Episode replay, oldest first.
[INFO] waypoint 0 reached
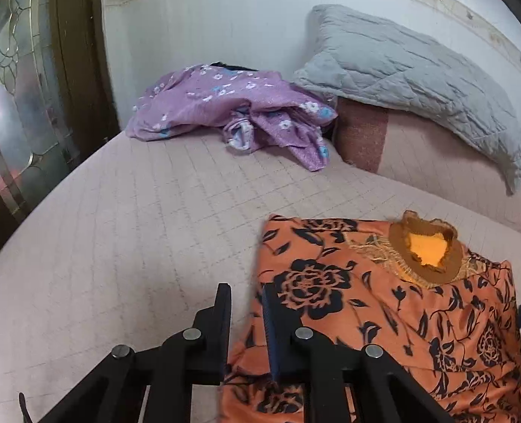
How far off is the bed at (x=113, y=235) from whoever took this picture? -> 255 mm
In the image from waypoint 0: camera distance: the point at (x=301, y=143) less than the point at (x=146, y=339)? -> no
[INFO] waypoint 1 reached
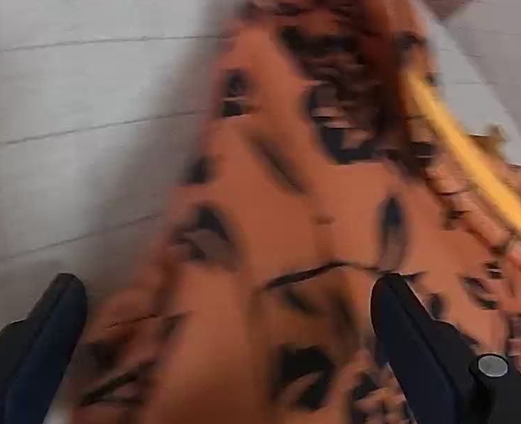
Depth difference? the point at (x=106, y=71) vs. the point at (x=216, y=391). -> 41 mm
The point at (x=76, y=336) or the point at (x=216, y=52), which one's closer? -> the point at (x=76, y=336)
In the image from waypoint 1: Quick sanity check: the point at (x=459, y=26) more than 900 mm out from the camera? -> no
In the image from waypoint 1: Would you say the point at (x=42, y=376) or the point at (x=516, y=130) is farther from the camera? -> the point at (x=516, y=130)
